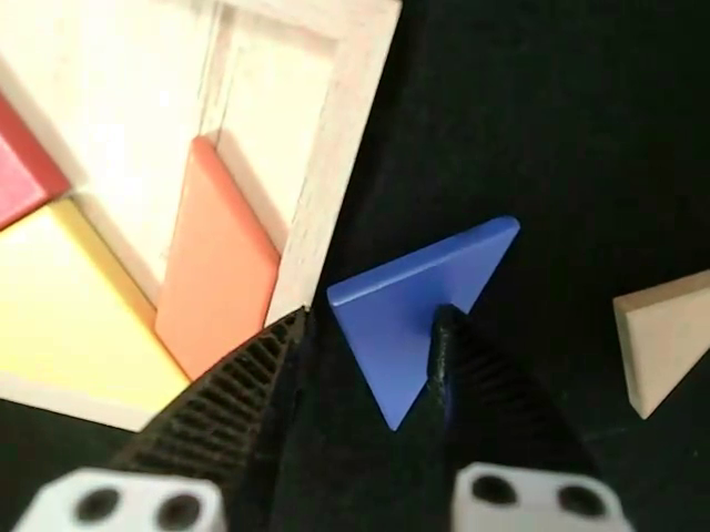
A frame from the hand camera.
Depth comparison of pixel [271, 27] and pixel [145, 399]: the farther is pixel [145, 399].
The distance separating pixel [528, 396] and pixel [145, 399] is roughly 10 centimeters.
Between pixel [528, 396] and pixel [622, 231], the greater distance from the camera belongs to pixel [622, 231].
